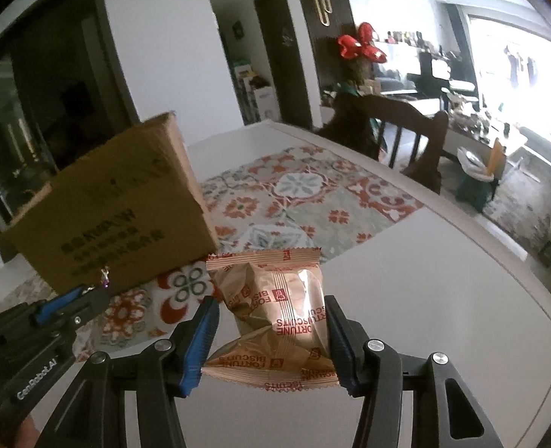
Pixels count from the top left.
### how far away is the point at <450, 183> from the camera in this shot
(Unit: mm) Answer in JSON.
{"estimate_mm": 1414}

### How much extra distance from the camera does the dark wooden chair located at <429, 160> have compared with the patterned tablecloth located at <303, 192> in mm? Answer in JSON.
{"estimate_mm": 66}

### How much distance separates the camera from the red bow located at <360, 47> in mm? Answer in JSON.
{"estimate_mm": 1886}

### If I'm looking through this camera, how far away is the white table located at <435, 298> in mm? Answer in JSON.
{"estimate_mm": 158}

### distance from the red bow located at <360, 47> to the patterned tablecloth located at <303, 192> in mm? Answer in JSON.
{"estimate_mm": 2625}

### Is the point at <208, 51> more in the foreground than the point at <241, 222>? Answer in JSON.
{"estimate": false}

